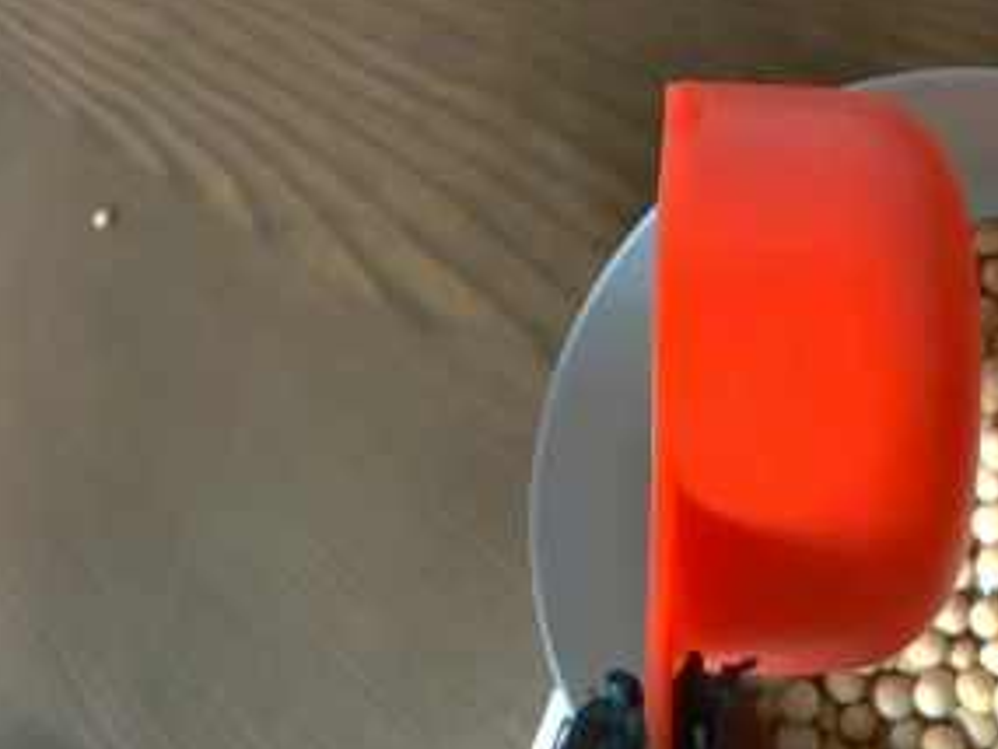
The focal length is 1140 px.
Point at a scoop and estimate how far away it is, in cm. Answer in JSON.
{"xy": [810, 285], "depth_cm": 9.6}
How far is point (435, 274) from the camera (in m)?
0.325
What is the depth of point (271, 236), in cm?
37.1
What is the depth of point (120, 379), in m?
0.407
